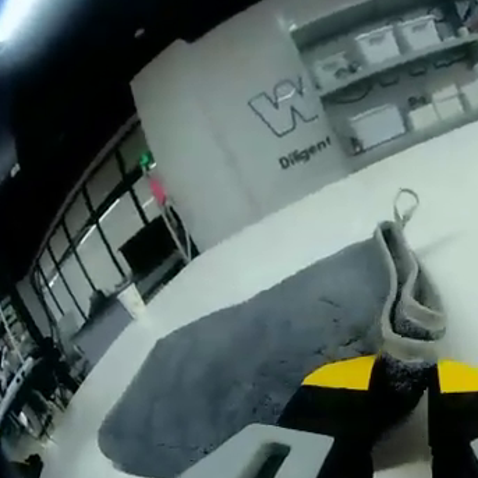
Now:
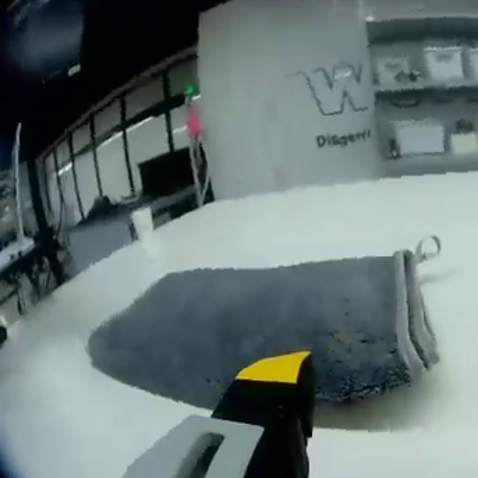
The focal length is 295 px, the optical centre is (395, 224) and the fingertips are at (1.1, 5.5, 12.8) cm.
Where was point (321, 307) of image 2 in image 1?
[307, 323]
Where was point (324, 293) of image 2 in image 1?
[308, 305]
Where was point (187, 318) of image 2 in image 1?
[178, 383]
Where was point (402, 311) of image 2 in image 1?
[392, 296]
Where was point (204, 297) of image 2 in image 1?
[192, 354]
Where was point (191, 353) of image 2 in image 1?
[185, 422]
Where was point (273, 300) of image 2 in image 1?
[259, 333]
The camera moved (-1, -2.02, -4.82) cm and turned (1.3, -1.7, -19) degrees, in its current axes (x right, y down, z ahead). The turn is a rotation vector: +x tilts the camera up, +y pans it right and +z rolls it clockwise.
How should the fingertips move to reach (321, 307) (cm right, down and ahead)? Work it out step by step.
Same point in image 1: (307, 323)
Lens distortion: large, but it has little effect on this depth
Without the rotation = (307, 323) rotated by (-1.3, 1.7, 19) degrees = (287, 297)
Parallax in x = 287 - 321 = -34 px
Pixels from centre = 287 - 395 = -108 px
Depth = (focal length * move right - pixels from centre * move ahead) / parallax = (295 * (-1) - (-108) * (-4.82)) / (-34) = (-295 - 520.56) / (-34) = -815.56 / (-34) = 24.0 cm
Right of the camera ≈ -6.4 cm
Down from the camera ≈ 7.1 cm
From the fingertips = (right, down, depth) - fingertips = (-6.4, 7.1, 24.0) - (1.1, 5.5, 12.8) = (-7.5, 1.6, 11.2) cm
Between the fingers? no
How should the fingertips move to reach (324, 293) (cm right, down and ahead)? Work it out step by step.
Same point in image 1: (308, 305)
Lens distortion: small
Without the rotation = (308, 305) rotated by (-1.3, 1.7, 19) degrees = (294, 280)
Parallax in x = 294 - 324 = -30 px
Pixels from centre = 294 - 395 = -101 px
Depth = (focal length * move right - pixels from centre * move ahead) / parallax = (295 * (-1) - (-101) * (-4.82)) / (-30) = (-295 - 486.82) / (-30) = -781.82 / (-30) = 26.1 cm
Right of the camera ≈ -6.6 cm
Down from the camera ≈ 6.3 cm
From the fingertips = (right, down, depth) - fingertips = (-6.6, 6.3, 26.1) - (1.1, 5.5, 12.8) = (-7.7, 0.8, 13.3) cm
Between the fingers? no
